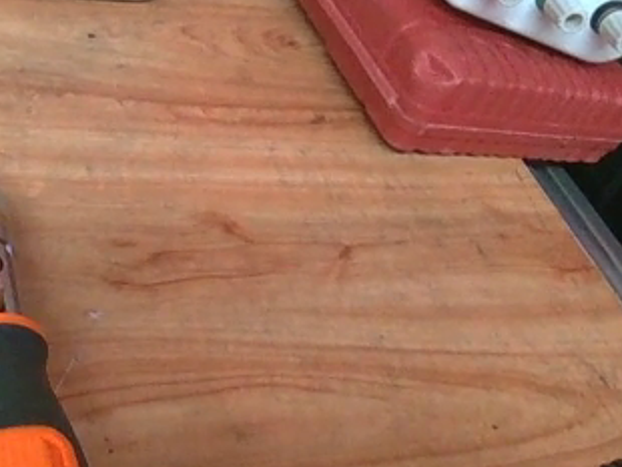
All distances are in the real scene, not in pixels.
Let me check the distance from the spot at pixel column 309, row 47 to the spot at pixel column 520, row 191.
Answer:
0.109 meters
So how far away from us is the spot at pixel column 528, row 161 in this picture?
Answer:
0.358 meters
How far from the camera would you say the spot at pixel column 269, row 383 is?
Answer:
0.213 meters
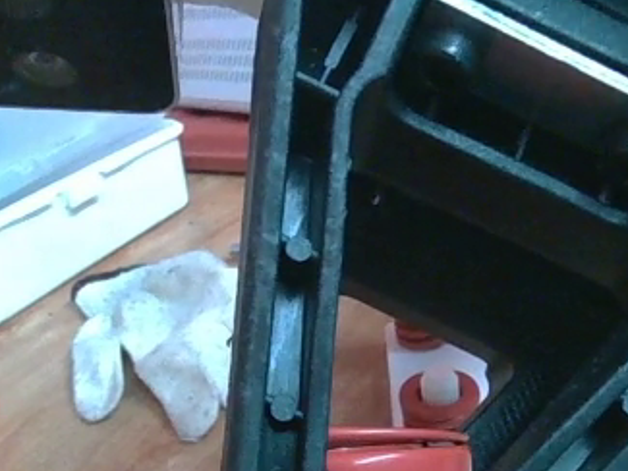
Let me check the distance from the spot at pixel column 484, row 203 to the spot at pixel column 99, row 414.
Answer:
0.360 meters
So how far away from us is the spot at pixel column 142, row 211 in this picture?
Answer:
0.624 meters
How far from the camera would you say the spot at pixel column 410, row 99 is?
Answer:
0.076 meters
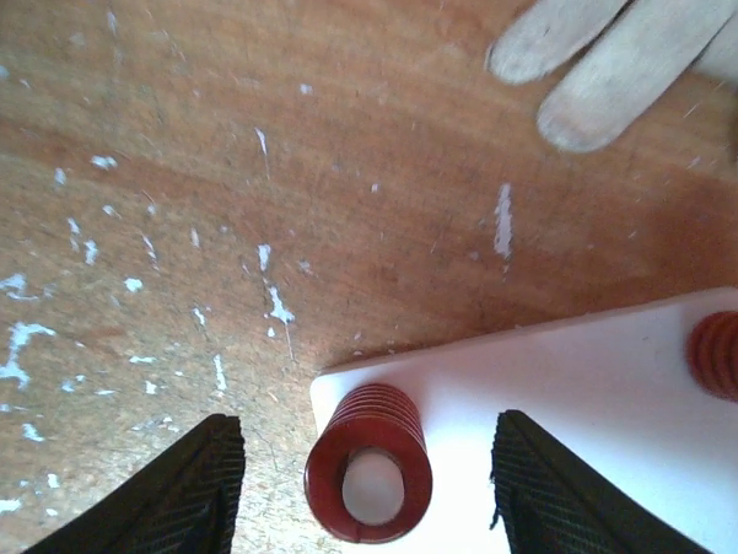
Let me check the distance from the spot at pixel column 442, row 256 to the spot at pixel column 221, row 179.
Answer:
0.089 meters
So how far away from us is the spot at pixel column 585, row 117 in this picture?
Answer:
0.171 meters
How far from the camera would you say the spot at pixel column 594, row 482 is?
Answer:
0.065 meters
